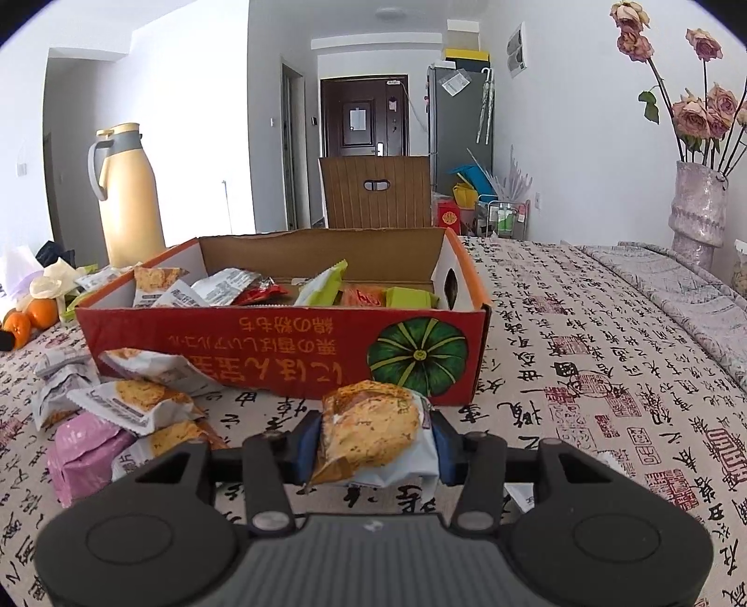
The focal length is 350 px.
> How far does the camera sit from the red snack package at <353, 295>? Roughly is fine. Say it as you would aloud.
Three hundred nineteen millimetres.
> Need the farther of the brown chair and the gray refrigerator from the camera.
The gray refrigerator.
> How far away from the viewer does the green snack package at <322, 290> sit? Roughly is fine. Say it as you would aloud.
Two hundred eighty-four millimetres.
